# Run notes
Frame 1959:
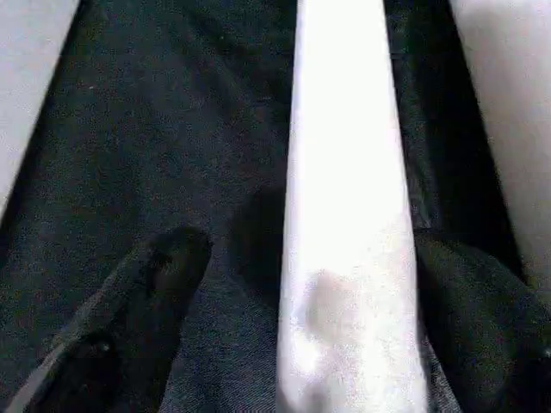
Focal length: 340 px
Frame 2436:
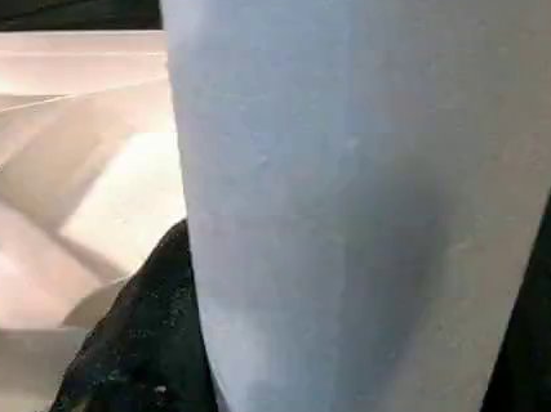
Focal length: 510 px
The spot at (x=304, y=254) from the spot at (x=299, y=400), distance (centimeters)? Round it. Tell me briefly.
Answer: Just about 2cm.
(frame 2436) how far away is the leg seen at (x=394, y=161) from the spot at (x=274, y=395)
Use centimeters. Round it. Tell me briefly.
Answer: roughly 4cm
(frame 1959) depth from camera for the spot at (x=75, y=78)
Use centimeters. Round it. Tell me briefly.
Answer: About 18cm.
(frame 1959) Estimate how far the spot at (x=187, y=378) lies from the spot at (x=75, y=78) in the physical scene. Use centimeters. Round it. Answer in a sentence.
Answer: I get 16cm.
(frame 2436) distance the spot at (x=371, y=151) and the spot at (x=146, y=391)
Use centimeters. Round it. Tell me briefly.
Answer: Best guess: 4cm.
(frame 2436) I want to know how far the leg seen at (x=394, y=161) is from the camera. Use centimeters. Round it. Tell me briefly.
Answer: 5cm or so.
